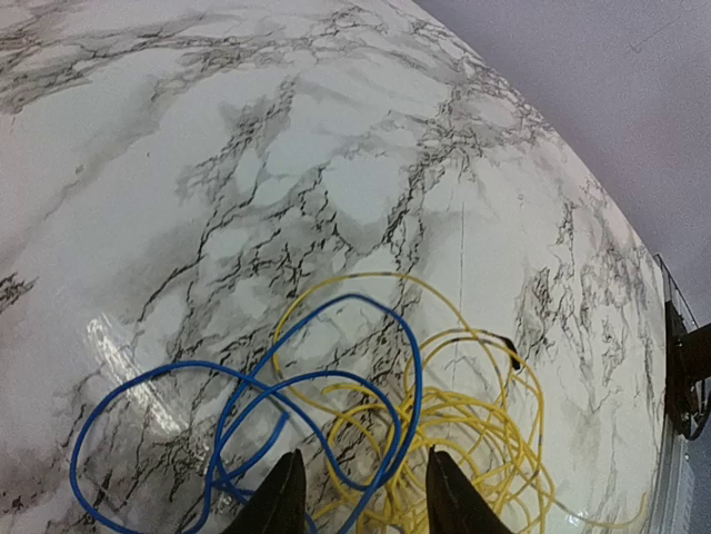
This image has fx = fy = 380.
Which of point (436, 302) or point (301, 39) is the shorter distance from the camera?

That's point (436, 302).

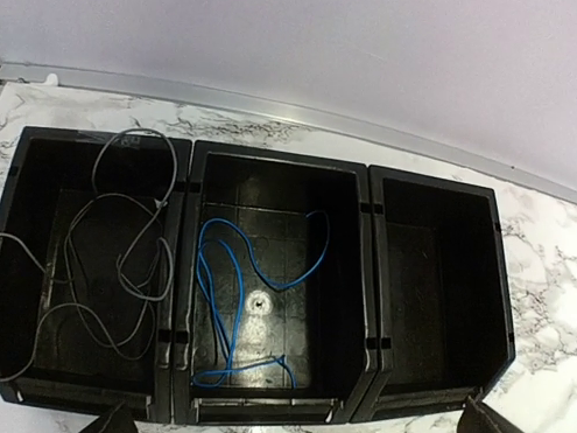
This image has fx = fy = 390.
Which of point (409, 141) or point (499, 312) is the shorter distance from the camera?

That's point (499, 312).

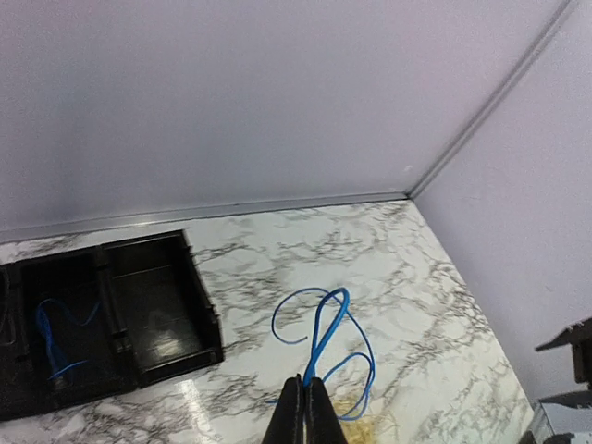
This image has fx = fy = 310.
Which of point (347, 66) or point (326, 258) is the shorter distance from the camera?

That's point (347, 66).

